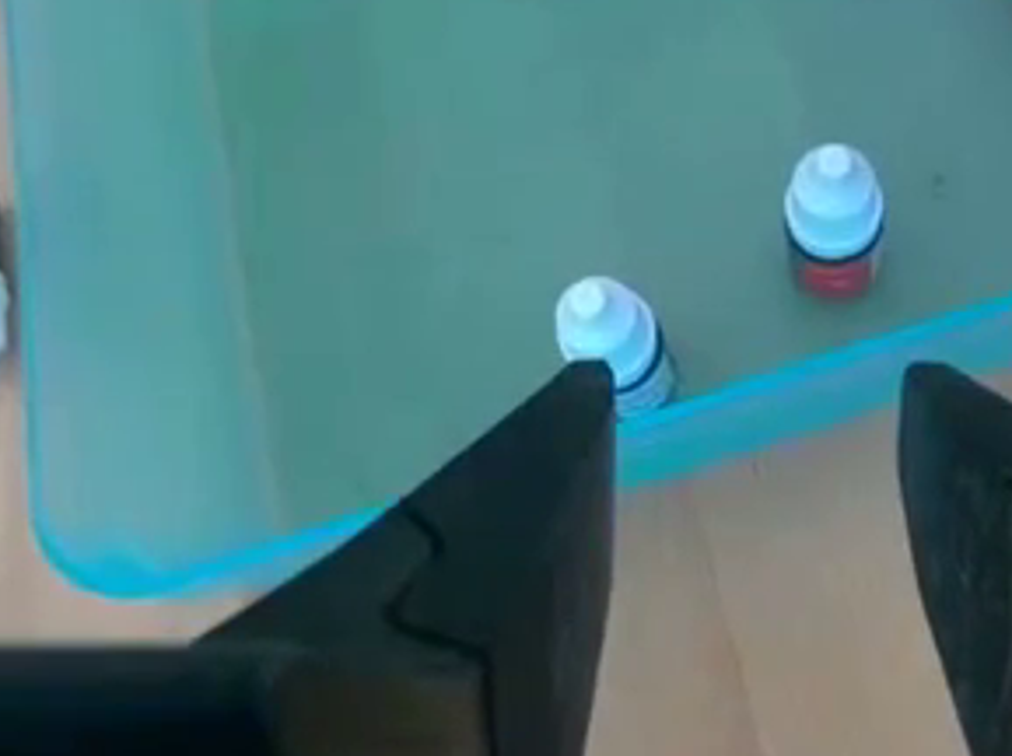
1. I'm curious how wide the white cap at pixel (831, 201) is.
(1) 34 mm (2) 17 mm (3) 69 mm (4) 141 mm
(2) 17 mm
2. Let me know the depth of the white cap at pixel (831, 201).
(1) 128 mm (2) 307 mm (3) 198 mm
(3) 198 mm
